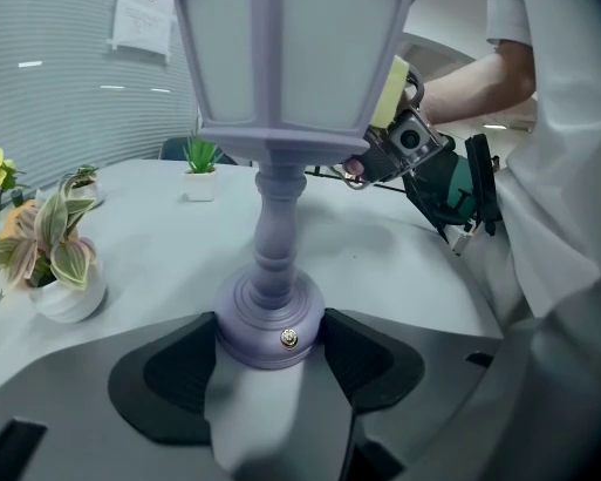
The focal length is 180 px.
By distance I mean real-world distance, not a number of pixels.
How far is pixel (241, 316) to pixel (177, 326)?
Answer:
35 mm.
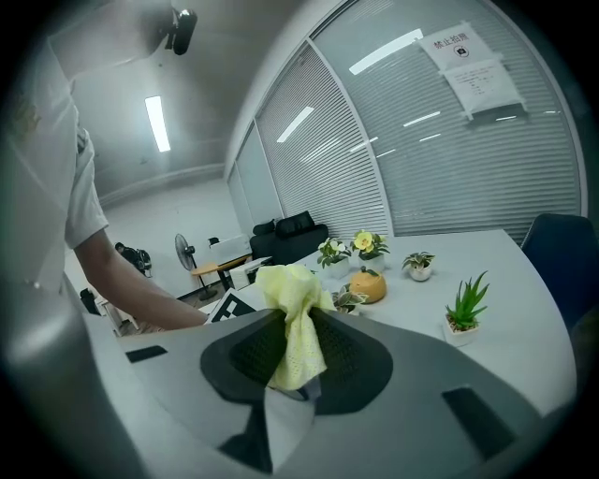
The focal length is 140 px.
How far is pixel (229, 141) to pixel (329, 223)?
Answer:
2765 mm.
